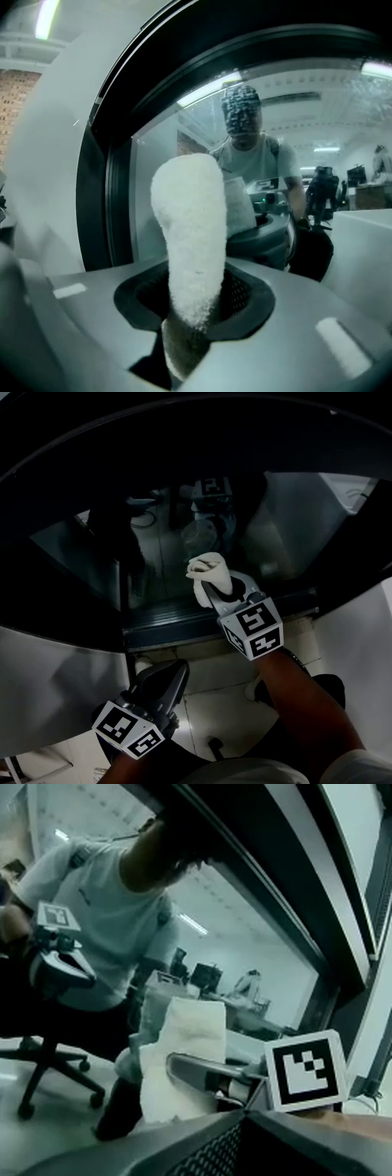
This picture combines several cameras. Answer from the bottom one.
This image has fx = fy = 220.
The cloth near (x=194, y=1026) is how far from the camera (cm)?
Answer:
approximately 26.2 centimetres
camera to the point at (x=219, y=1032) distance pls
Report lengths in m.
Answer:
approximately 0.262 metres
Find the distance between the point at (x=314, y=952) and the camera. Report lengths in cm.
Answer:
approximately 48.9 centimetres
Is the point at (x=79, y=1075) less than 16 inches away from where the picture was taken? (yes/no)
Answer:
no
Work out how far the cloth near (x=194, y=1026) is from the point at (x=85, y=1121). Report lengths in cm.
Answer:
approximately 95.9 centimetres
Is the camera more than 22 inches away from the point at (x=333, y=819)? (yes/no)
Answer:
no
